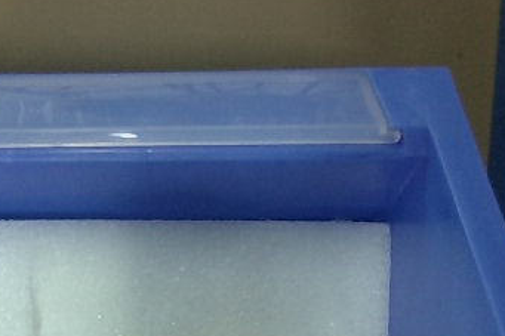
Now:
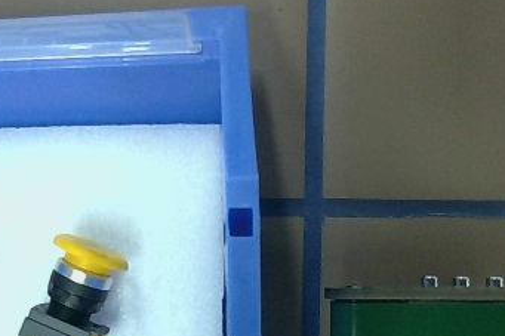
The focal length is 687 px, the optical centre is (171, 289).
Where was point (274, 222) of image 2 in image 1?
out of view
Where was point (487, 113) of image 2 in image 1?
out of view
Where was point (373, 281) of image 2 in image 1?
out of view
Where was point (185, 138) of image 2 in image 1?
[340, 241]
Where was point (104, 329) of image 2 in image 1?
out of view
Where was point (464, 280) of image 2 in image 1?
out of view
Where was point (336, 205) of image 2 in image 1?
out of view
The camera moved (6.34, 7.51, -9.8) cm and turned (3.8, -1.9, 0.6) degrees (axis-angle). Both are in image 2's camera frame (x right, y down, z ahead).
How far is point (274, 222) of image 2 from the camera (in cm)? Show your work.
Match in image 1: out of view, so can't triangulate
Depth by eye ≈ 37.4 cm
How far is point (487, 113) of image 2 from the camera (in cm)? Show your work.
Match in image 1: out of view, so can't triangulate
Depth by eye ≈ 36.4 cm
